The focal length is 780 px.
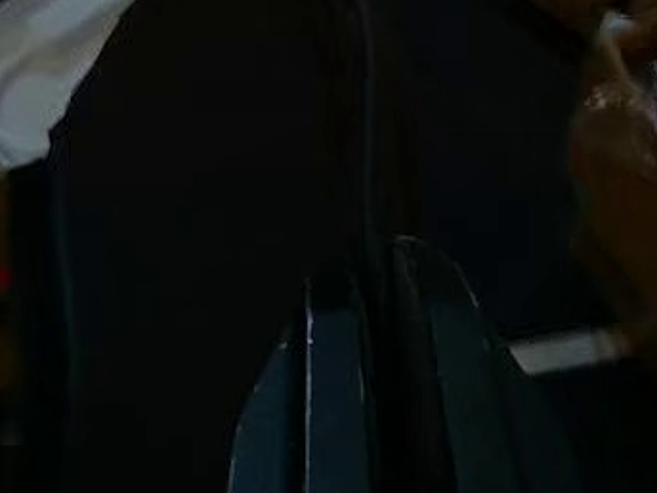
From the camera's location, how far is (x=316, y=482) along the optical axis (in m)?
0.07

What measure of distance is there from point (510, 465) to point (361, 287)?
0.086ft

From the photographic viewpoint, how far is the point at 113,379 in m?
0.14

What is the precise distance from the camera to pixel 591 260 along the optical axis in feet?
2.87

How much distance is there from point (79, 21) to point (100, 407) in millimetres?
337

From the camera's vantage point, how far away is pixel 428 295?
0.09 m

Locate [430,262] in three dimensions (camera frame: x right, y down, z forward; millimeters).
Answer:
(12, 2, 97)

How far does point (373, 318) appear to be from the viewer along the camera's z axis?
0.09 m

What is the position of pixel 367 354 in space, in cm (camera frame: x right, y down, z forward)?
(0.4, 1.0, 7.8)

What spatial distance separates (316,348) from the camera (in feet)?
0.27

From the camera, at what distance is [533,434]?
0.248 ft

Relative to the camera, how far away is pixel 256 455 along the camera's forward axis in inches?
2.94

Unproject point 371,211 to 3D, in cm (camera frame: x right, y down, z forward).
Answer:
(0.5, -0.5, 10.0)

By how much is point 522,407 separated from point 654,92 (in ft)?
1.99

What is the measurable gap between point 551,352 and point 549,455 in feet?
2.69

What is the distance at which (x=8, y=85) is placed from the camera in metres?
0.40
